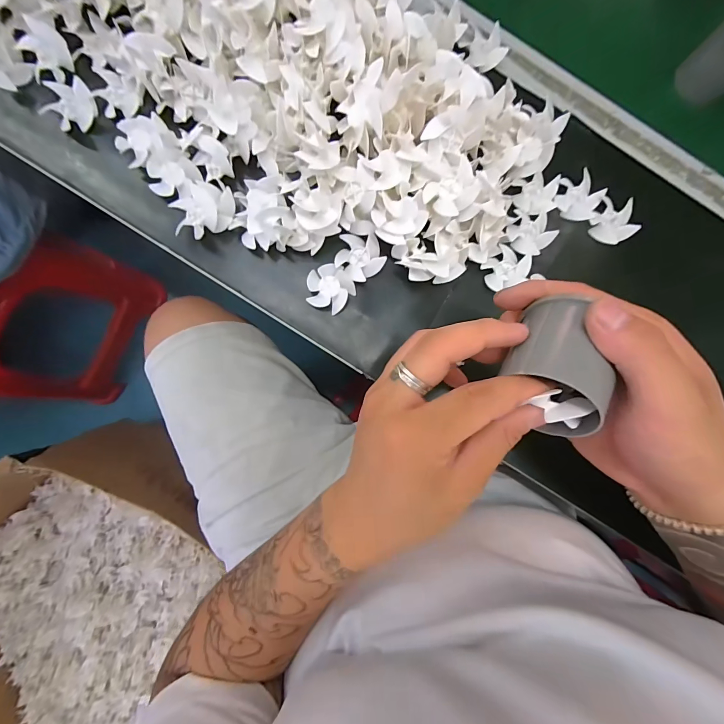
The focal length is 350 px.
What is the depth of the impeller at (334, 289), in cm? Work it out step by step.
Edges: (332, 263), (332, 315)
True size ≈ 4.5 cm
Size in the image = 315 − 263 = 52 px
Depth = focal length × true size ÷ size in the image = 350 × 4.5 ÷ 52 = 30.3 cm
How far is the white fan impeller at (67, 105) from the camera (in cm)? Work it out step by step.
Edges: (40, 111), (98, 111)
True size ≈ 4.9 cm
Size in the image = 98 − 40 = 58 px
Depth = focal length × true size ÷ size in the image = 350 × 4.9 ÷ 58 = 29.6 cm
